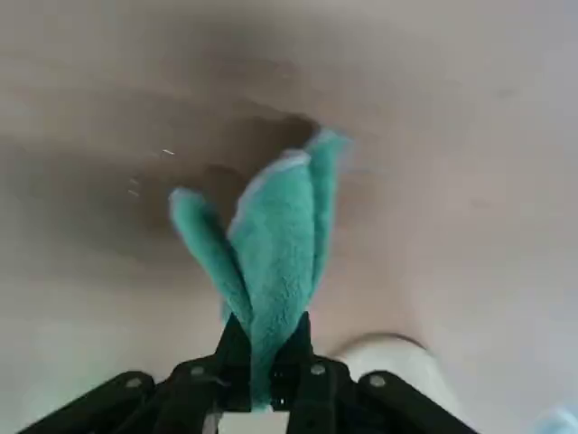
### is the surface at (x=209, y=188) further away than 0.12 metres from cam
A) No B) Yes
B)

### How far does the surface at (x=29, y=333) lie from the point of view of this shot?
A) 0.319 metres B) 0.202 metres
A)

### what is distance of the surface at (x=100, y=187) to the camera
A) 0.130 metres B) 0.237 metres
B)

